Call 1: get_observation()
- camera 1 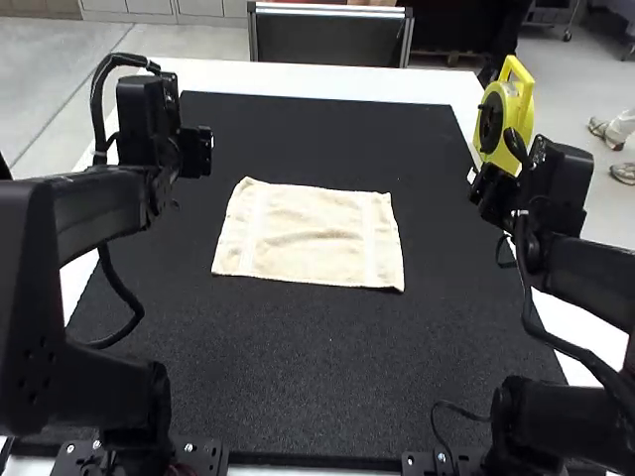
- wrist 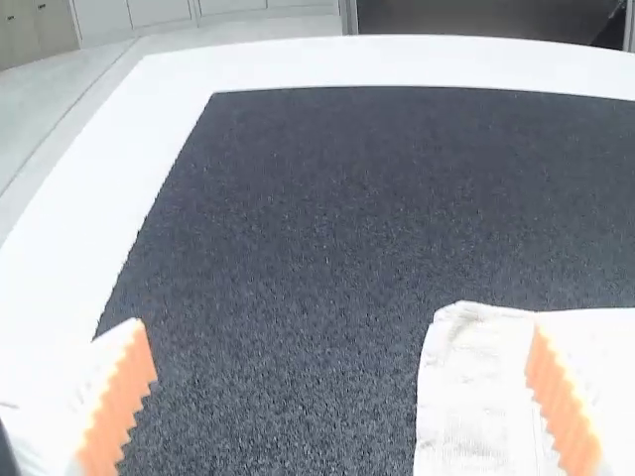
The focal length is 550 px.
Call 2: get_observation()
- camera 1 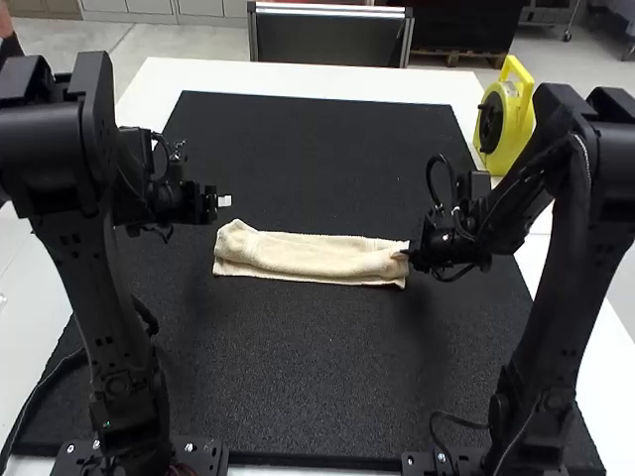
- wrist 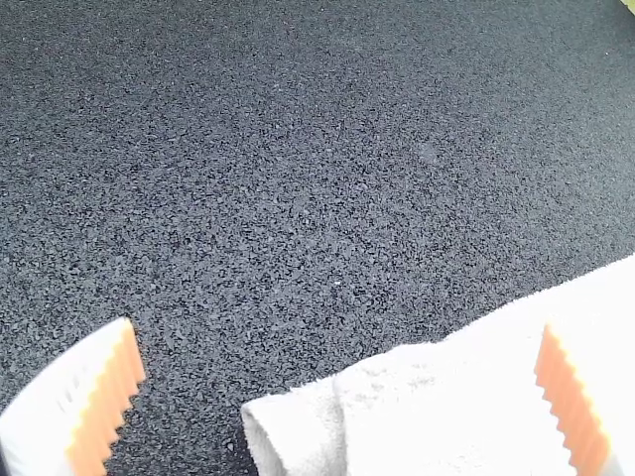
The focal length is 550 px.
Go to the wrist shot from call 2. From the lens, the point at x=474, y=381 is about 0.173m away.
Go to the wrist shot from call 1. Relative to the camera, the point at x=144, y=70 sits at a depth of 0.894m.
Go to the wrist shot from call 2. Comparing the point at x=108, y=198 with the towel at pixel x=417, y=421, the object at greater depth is the point at x=108, y=198.
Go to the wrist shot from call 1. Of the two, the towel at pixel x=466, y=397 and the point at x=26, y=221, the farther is the point at x=26, y=221.
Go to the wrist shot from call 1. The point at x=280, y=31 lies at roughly 3.253m from the camera.
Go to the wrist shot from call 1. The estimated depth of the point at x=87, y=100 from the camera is 2.777m.
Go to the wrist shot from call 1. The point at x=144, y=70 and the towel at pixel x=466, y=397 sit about 0.822m from each other.
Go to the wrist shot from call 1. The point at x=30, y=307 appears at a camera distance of 0.457m.
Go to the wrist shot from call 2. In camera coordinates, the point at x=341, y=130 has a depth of 0.280m.
